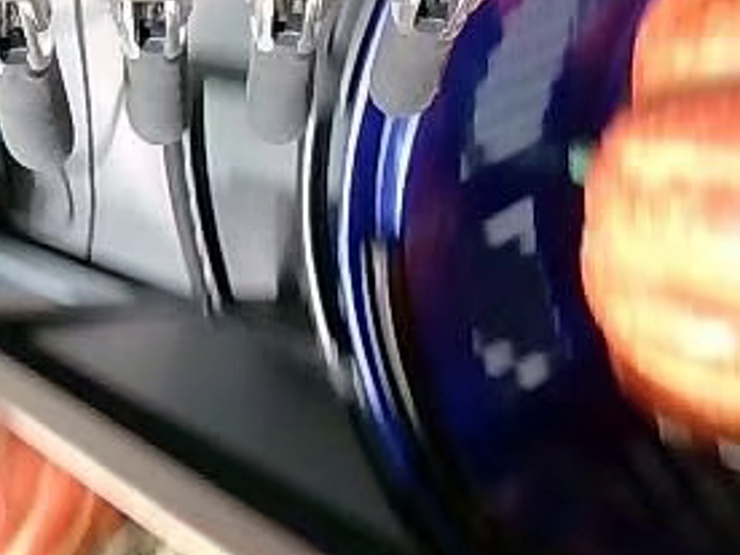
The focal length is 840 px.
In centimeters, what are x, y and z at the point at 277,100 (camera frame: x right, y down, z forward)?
(-1.9, -3.6, 17.7)

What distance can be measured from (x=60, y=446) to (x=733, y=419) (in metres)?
0.322

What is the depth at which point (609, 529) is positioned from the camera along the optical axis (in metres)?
0.423

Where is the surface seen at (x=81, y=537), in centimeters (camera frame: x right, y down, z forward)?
(-15.8, 14.3, 44.1)

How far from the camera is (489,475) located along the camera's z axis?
422 millimetres

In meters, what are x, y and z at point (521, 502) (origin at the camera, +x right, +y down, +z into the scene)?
(0.072, 0.110, 0.427)

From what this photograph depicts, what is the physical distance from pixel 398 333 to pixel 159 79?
9.26 inches

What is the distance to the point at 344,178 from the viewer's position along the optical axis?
1.150ft

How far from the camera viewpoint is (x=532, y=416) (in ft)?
1.447

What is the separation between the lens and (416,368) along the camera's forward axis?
386 mm

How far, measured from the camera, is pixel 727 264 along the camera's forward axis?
32.3 centimetres

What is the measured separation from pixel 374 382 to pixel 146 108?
0.783ft

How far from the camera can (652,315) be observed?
34.8cm

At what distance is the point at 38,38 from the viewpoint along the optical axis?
4.37 inches

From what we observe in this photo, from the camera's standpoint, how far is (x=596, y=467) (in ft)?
1.450

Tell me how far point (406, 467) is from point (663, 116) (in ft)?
0.587
